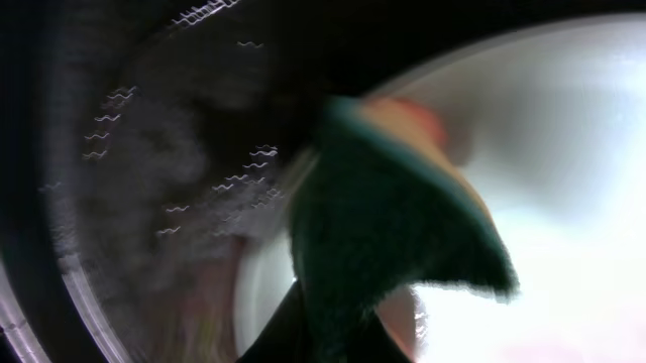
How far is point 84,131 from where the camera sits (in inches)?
4.70

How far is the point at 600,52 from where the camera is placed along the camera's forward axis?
96 mm

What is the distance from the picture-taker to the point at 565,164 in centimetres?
10.5

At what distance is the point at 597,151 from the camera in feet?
0.333

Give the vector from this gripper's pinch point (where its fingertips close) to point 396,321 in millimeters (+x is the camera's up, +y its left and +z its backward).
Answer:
(-20, -28, -30)

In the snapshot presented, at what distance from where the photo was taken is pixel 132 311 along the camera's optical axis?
0.143m

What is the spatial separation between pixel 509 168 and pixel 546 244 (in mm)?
31

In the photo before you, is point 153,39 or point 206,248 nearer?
point 153,39

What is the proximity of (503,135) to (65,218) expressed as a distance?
169 millimetres

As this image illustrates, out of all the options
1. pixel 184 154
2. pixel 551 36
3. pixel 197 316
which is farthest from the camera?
pixel 197 316

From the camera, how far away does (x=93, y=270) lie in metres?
0.138

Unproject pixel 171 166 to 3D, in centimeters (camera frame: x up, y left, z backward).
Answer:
(0.6, 5.6, -11.9)

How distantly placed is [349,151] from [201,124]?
52 mm

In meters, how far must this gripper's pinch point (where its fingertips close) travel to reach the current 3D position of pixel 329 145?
0.046

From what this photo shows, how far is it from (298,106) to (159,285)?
97 mm

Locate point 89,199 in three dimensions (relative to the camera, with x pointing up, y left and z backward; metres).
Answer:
(-0.007, 0.094, -0.128)

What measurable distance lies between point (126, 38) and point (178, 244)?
7.6cm

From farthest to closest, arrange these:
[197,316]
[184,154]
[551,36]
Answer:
[197,316] > [184,154] > [551,36]

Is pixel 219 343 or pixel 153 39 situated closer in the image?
pixel 153 39

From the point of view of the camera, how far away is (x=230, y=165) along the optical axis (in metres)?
0.116

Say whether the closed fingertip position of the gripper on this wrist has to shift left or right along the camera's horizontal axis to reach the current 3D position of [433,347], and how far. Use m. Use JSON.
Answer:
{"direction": "right", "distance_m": 0.043}

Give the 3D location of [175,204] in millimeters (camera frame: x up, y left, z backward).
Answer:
(-8, 57, -124)

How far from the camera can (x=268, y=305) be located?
136 mm

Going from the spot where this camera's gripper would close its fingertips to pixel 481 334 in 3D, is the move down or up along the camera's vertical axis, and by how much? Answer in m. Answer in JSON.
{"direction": "down", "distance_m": 0.025}

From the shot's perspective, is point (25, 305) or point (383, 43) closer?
point (383, 43)

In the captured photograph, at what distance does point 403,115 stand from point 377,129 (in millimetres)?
11

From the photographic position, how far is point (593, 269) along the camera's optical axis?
0.360 ft
